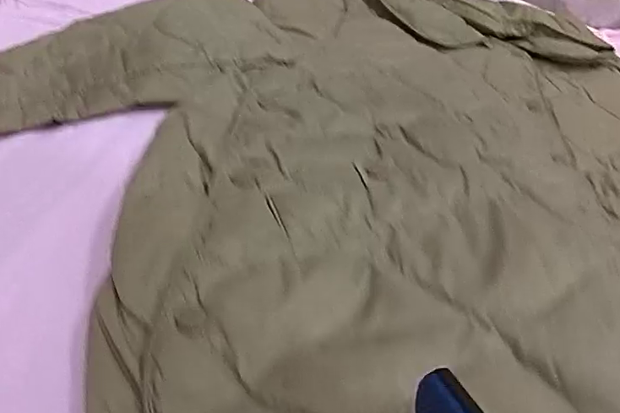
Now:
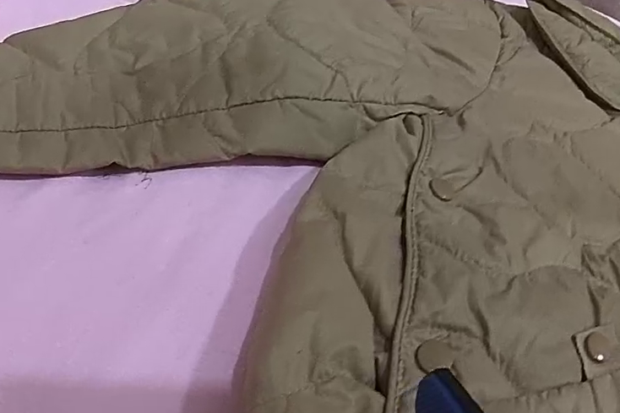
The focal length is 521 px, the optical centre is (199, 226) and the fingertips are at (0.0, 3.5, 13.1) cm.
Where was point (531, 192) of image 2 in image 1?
[342, 99]
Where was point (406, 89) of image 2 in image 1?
[249, 51]
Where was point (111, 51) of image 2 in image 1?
[49, 60]
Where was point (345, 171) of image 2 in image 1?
[195, 100]
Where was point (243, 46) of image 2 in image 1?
[135, 42]
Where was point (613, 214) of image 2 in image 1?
[418, 105]
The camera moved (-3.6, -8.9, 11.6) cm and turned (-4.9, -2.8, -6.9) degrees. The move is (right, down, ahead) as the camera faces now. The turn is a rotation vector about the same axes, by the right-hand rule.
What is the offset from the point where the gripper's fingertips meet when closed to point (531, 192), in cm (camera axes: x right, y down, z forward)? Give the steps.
Same point in image 1: (342, 99)
Lens distortion: too large to triangulate
Depth ≈ 21.7 cm
Right of the camera ≈ 16.2 cm
Down from the camera ≈ -1.7 cm
Offset = (right, down, depth) − fingertips = (16.2, -1.7, 21.7) − (0.0, 3.5, 13.1) = (16.2, -5.2, 8.6) cm
Between the fingers? no
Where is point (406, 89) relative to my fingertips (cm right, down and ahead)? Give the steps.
Same point in image 1: (249, 51)
Lens distortion: too large to triangulate
Depth ≈ 26.3 cm
Right of the camera ≈ 11.3 cm
Down from the camera ≈ -7.5 cm
Offset = (right, down, depth) − fingertips = (11.3, -7.5, 26.3) − (0.0, 3.5, 13.1) = (11.3, -11.0, 13.2) cm
Between the fingers? no
